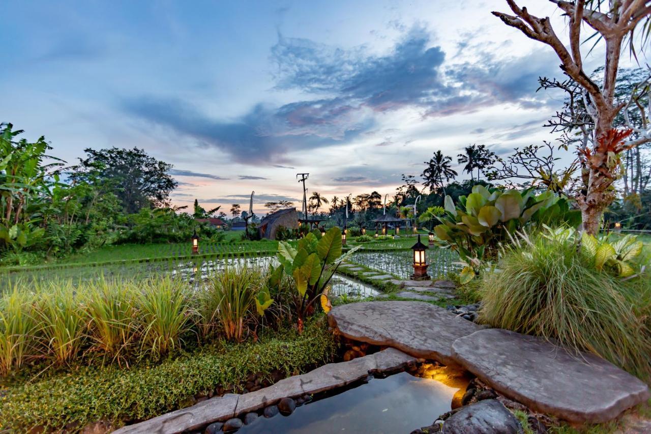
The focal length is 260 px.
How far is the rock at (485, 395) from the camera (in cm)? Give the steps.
Opposite edges: (475, 397), (497, 394)
True size ≈ 13.6 cm
Size in pixels = sqrt((497 - 475)^2 + (397 - 394)^2) = 22 px
Depth = focal length * true size / size in pixels = 260 * 13.6 / 22 = 160.7 cm
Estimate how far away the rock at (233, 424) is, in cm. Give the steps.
Opposite edges: (222, 430), (241, 420)
True size ≈ 12.9 cm
Size in pixels = sqrt((241 - 222)^2 + (430 - 420)^2) = 21 px
Depth = focal length * true size / size in pixels = 260 * 12.9 / 21 = 159.7 cm
